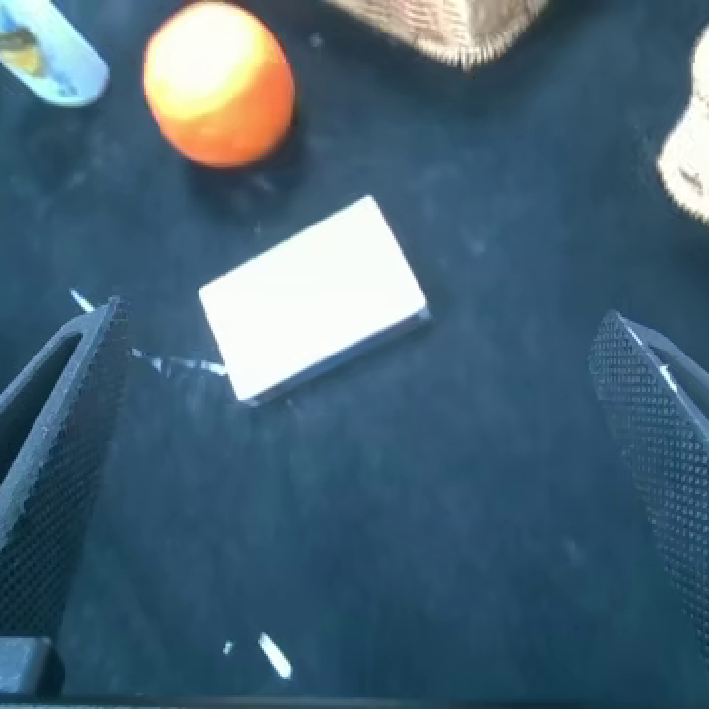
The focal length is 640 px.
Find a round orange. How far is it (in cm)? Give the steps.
Location: (219, 81)
Edges: (154, 117), (283, 52)
Apparent span = √((283 - 154)² + (117 - 52)²) = 144 px
Physical span ≈ 6.9 cm
Depth = focal length × physical span / apparent span = 640 × 6.9 / 144 = 30.7 cm
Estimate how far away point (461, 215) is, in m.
0.30
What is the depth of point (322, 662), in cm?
27.5
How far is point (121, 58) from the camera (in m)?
0.40
